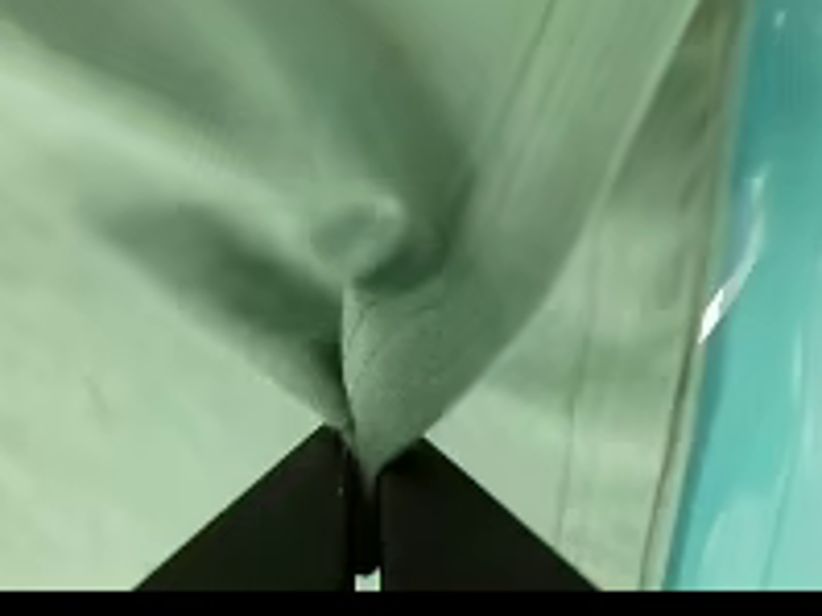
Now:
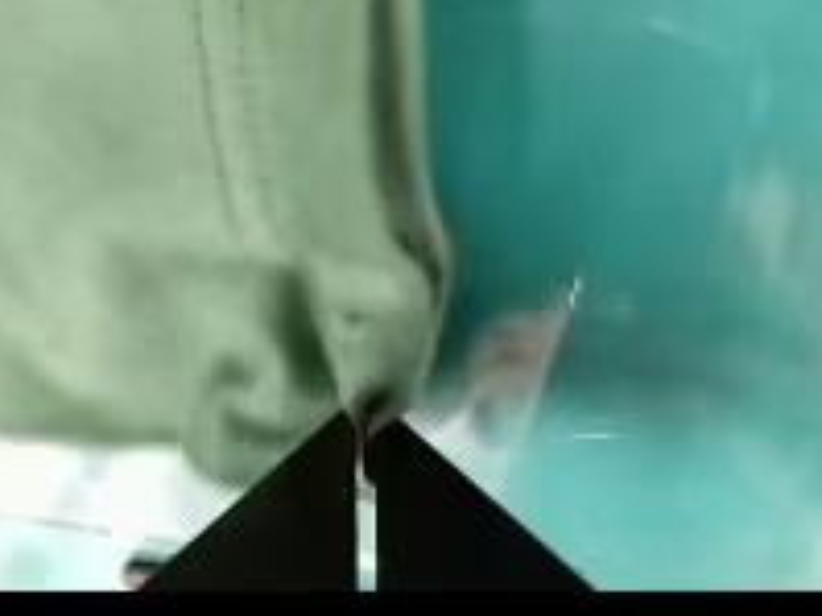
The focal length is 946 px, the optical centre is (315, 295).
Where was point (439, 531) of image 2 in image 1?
on the gripper
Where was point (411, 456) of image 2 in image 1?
on the gripper
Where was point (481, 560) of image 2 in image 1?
on the gripper
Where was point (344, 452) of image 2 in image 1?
on the gripper
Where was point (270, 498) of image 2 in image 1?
on the gripper
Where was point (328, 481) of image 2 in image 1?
on the gripper
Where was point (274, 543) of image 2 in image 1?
on the gripper
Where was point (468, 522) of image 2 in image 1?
on the gripper
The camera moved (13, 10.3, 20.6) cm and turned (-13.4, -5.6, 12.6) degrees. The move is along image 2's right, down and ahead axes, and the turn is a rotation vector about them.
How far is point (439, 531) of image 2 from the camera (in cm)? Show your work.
Match in image 1: it moves with the camera, so can't triangulate
Depth by eye ≈ 11.8 cm
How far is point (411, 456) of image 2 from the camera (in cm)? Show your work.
Match in image 1: it moves with the camera, so can't triangulate
Depth by eye ≈ 14.4 cm
